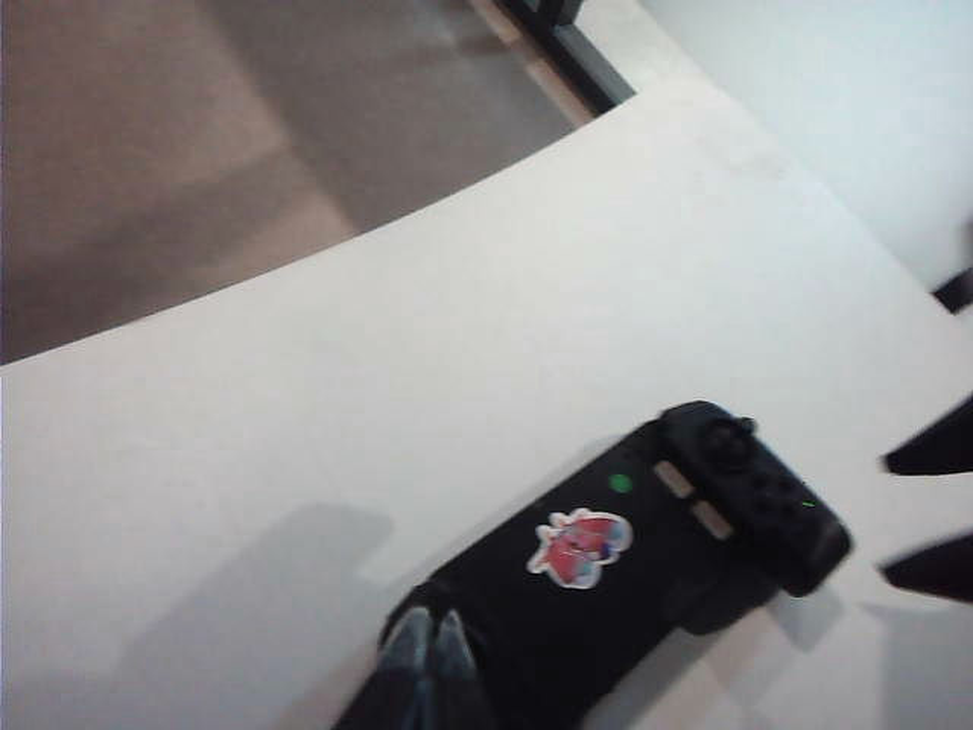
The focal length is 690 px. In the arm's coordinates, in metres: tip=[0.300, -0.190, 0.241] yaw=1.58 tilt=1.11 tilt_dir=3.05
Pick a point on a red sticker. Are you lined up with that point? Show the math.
Red sticker: at (578, 545)
Going straight down, the gripper lands: below the picture
Error right in the picture ≈ 0.085 m
Error up in the picture ≈ 0.085 m
Picture right, in the arm's axes = (cos(yaw), sin(yaw)) = (cos(1.58), sin(1.58)) = (-0.009, 1.000)
Picture up, in the arm's axes = (-sin(yaw), cos(yaw)) = (-1.000, -0.009)
Move = error right · picture right + error up · picture up = 0.085 · (-0.009, 1.000) + 0.085 · (-1.000, -0.009) = (-0.086, 0.084) m
New position = tip + move = (0.300, -0.190) + (-0.086, 0.084) = (0.214, -0.106) m
Distance to move = √((-0.086)² + 0.084²) = 0.120 m
Lined up (within 0.02 m)? 0.120 ≥ 0.02, so no
